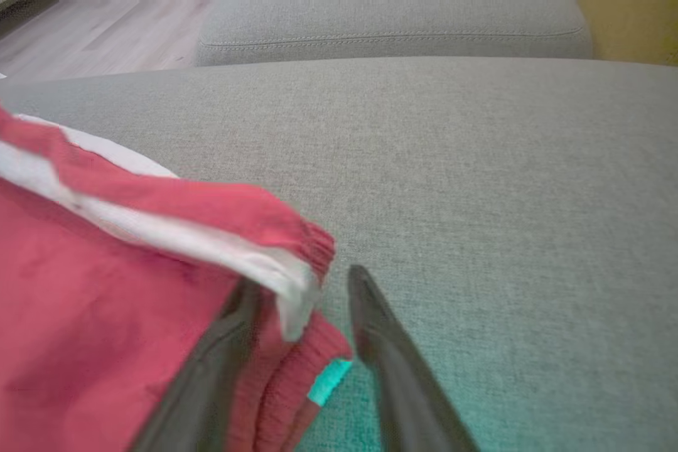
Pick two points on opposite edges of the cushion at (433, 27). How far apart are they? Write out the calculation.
Real size ≈ 50.2 cm
Endpoints: (201, 32), (584, 25)
Apparent size = √((584 − 201)² + (32 − 25)²) = 383 px
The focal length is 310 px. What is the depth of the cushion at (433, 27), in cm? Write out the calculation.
Depth = focal length × real size / apparent size = 310 × 50.2 / 383 = 40.6 cm
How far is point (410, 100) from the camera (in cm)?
20.7
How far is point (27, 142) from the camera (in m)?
0.150
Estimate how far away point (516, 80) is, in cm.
21.7
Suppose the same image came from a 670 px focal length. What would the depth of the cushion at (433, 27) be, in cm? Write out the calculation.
Depth = focal length × real size / apparent size = 670 × 50.2 / 383 = 87.8 cm
